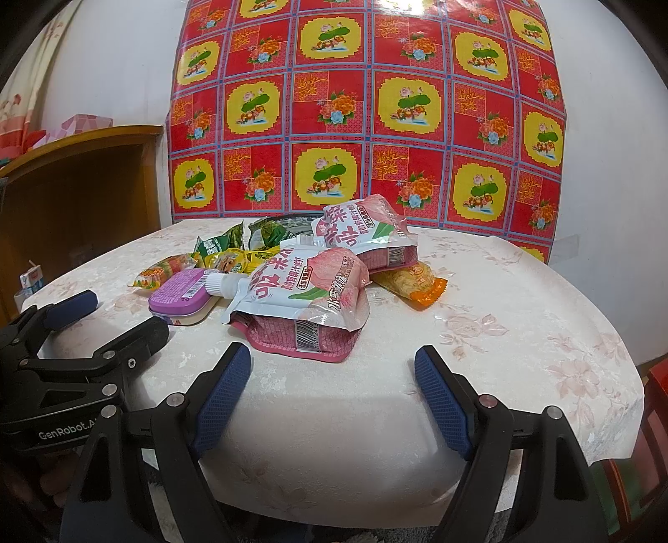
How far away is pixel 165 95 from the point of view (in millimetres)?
383

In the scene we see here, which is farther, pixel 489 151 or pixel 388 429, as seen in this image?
pixel 489 151

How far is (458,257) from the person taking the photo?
28.1cm

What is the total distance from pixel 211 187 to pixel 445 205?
0.472m

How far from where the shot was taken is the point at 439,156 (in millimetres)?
398

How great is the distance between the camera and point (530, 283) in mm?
204

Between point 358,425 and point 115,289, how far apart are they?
0.245 meters

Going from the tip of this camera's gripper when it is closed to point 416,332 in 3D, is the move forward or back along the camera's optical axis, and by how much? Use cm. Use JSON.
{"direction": "forward", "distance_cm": 2.2}

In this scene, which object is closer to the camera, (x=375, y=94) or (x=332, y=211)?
(x=332, y=211)

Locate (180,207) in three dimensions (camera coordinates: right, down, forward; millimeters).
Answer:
(-359, -168, 501)

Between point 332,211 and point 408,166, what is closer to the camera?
point 332,211

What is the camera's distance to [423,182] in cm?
42.3

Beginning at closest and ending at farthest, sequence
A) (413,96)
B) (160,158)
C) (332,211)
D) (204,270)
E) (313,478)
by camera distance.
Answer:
(313,478)
(204,270)
(332,211)
(413,96)
(160,158)

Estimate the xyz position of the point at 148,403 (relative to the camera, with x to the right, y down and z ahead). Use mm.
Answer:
(-88, 58, 87)

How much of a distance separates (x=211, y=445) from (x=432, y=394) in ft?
0.287

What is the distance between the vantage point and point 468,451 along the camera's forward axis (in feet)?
0.189

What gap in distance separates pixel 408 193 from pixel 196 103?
486 mm

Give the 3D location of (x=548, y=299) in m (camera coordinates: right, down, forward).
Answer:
(0.194, 0.018, 0.173)

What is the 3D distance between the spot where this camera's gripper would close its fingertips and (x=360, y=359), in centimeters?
1.3

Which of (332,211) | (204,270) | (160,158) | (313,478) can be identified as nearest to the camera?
(313,478)

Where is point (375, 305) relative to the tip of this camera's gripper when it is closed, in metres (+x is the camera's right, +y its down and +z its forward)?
(0.028, -0.019, 0.050)

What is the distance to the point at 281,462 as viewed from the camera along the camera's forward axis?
0.074 m

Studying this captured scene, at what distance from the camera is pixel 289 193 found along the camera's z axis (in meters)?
0.464

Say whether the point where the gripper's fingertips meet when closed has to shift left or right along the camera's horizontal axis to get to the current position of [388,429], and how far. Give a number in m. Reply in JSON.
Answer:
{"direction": "right", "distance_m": 0.021}

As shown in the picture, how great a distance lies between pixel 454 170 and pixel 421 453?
46.1cm

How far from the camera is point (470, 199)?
42.0 cm

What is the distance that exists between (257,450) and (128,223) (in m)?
0.675
